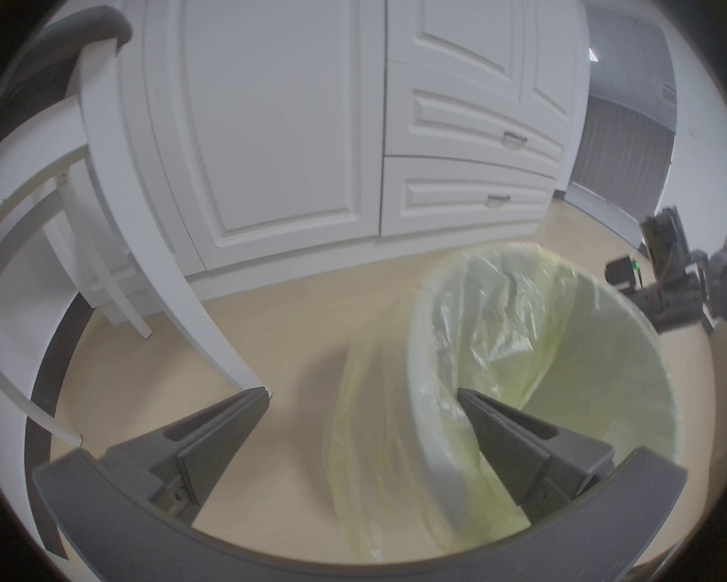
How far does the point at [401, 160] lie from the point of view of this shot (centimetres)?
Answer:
37.6 centimetres.
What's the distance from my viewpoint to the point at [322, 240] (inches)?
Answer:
17.3 inches.
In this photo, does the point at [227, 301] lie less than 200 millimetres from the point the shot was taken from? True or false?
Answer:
False.
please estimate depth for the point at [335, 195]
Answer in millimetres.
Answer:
384 millimetres.
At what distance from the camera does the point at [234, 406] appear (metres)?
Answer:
0.067 metres.
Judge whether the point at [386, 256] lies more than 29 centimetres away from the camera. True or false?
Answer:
True.
